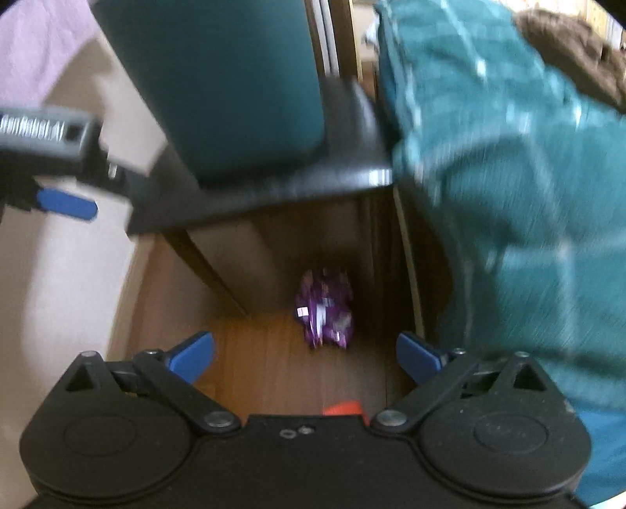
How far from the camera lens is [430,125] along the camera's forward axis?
0.821 feet

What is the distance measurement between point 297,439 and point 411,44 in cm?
46.6

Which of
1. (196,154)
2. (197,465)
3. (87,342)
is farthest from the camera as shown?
(87,342)

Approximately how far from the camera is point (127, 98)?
78.2 centimetres

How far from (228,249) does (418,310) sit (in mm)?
603

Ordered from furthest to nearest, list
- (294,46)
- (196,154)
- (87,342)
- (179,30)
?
(87,342) > (196,154) > (294,46) > (179,30)

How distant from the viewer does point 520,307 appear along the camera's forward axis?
0.172 m

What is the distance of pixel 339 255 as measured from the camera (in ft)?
2.721

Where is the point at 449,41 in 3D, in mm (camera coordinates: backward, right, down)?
(-276, 198, -312)

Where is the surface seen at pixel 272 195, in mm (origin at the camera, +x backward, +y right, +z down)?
(-363, -43, -90)

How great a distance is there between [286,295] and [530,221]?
2.236 feet

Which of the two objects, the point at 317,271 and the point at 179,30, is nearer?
the point at 179,30

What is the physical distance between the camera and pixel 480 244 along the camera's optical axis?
211mm

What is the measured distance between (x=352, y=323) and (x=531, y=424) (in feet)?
2.112

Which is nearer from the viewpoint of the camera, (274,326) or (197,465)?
(197,465)

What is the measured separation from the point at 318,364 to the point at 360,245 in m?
0.357

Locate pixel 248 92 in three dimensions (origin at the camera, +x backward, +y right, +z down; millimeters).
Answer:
(-265, -62, -183)

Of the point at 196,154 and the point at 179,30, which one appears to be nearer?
the point at 179,30

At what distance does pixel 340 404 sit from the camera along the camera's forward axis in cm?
63.6

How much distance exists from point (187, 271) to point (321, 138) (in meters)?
0.712

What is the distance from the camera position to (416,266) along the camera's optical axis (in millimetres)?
732

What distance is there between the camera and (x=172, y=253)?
3.132 ft

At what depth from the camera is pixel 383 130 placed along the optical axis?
0.385m
